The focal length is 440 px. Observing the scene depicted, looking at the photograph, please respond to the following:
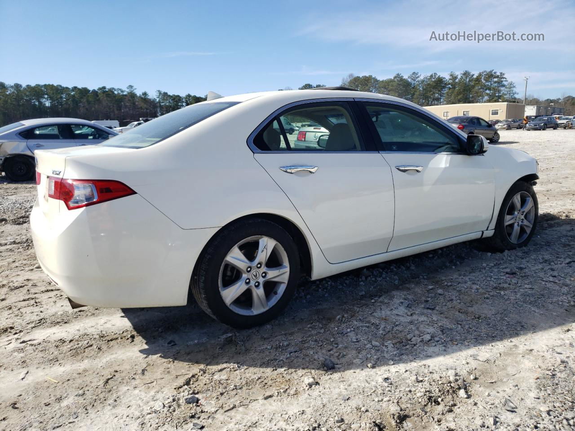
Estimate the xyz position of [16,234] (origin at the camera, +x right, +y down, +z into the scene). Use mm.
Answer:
(-3691, 260, 6047)

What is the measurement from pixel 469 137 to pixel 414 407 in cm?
273

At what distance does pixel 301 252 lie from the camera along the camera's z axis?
342 centimetres

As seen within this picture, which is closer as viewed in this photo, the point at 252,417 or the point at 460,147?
the point at 252,417

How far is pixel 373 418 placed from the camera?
2.22 metres

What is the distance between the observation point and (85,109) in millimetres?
78188

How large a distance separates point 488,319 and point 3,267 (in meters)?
4.68

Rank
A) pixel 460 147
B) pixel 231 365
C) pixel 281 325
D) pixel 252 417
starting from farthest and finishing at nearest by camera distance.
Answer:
1. pixel 460 147
2. pixel 281 325
3. pixel 231 365
4. pixel 252 417

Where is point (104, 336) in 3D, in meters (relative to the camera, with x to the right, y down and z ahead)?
(-1.31, 0.87, 3.19)

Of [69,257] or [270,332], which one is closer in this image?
[69,257]

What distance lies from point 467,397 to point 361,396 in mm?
561

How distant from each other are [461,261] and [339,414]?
9.34 feet

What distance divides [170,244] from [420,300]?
6.83 ft

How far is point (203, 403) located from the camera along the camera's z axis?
239cm

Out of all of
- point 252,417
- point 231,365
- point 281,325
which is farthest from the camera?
point 281,325

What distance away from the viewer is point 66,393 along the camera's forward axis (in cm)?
251

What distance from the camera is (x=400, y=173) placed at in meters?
3.67

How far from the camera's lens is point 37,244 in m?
3.04

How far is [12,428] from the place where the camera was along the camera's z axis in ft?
7.32

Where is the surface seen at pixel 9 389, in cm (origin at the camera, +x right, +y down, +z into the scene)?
(-160, 101, 256)

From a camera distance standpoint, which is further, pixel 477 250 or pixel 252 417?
pixel 477 250

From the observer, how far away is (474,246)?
499cm

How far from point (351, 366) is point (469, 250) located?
2.78 metres
